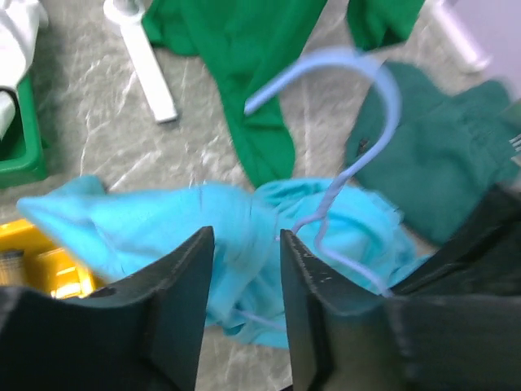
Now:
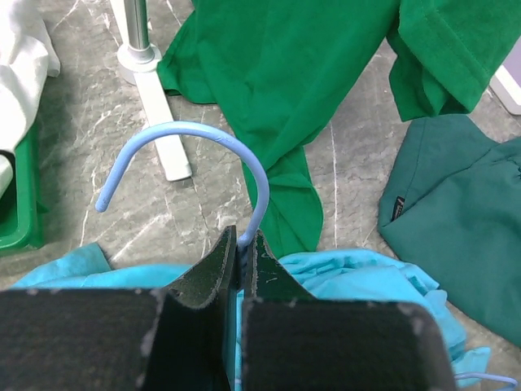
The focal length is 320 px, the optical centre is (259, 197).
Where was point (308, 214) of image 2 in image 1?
[282, 150]
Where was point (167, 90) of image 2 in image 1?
[152, 43]
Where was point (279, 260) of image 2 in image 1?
[257, 188]
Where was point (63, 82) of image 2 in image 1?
[52, 34]
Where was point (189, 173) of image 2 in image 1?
[175, 114]
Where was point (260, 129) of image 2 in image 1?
[239, 74]
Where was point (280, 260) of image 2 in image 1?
[258, 188]
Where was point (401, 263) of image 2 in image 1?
[363, 192]
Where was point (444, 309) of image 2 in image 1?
[396, 225]
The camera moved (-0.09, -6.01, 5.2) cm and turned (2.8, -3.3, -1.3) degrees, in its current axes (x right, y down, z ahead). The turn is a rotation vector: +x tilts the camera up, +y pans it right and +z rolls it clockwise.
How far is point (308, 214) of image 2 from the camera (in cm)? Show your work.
Match in image 1: (282, 150)
Lens distortion: small
With the camera's turn undone = (282, 150) rotated by (-2.8, 3.3, 1.3) degrees = (301, 166)
Disparity in y = 166 − 214 = -48 px
Pixels from centre = 166 − 197 = -31 px
Depth = (focal length × move down − pixels from centre × move ahead) ÷ disparity = (320 × (-6.01) − (-31) × 5.2) ÷ (-48) = (-1923.2 − (-161.2)) ÷ (-48) = -1762 ÷ (-48) = 36.7 cm
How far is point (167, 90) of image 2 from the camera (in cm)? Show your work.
Match in image 1: (152, 43)
Lens distortion: small
With the camera's turn undone = (152, 43) rotated by (-2.8, 3.3, 1.3) degrees = (177, 62)
Disparity in y = 62 − 90 = -28 px
Pixels from centre = 62 − 197 = -135 px
Depth = (focal length × move down − pixels from centre × move ahead) ÷ disparity = (320 × (-6.01) − (-135) × 5.2) ÷ (-28) = (-1923.2 − (-702)) ÷ (-28) = -1221.2 ÷ (-28) = 43.6 cm
